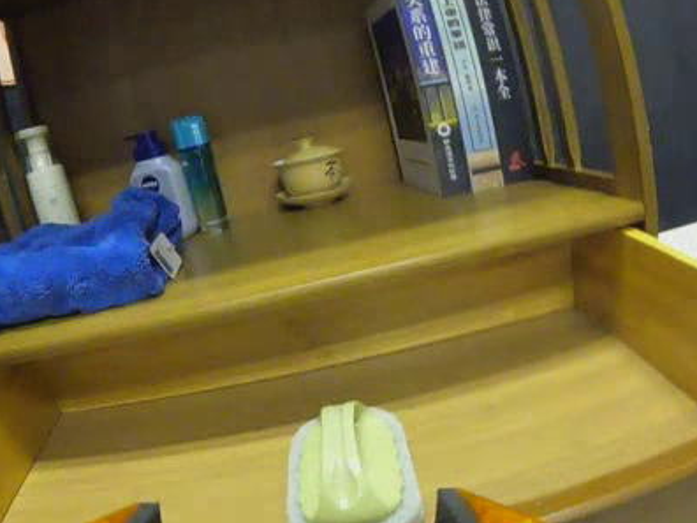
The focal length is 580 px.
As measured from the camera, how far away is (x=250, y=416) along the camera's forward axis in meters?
0.446

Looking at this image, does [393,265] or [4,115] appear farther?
[4,115]

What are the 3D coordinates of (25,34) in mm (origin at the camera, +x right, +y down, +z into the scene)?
(-430, -364, 640)

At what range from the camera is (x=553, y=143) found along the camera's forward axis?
0.538m

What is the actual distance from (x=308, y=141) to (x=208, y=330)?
0.994ft

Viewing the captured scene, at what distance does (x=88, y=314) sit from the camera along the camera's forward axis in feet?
1.341

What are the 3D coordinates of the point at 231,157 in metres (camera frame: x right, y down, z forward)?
(-0.149, -0.155, 0.725)

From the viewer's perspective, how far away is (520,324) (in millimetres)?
514

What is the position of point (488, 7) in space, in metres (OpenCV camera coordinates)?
(0.149, -0.298, 0.529)

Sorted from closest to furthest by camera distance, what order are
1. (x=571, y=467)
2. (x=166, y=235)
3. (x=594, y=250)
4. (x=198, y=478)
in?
(x=571, y=467)
(x=198, y=478)
(x=594, y=250)
(x=166, y=235)

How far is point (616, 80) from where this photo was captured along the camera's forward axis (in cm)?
38.5

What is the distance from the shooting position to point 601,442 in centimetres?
33.0

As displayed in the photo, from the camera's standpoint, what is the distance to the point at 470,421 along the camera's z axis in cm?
38.6

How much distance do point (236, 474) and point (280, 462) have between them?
0.032 metres

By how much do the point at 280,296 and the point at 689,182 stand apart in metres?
1.132

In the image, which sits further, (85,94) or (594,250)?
(85,94)

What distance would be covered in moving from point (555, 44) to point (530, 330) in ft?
0.973

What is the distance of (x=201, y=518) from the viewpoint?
32.1 cm

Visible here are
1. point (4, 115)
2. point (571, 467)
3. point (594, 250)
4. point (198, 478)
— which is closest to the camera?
point (571, 467)

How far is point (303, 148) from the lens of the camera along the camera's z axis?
0.668m

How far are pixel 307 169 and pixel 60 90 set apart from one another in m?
0.362

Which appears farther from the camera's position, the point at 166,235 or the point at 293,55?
the point at 293,55

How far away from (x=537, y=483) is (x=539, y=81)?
42.0 centimetres
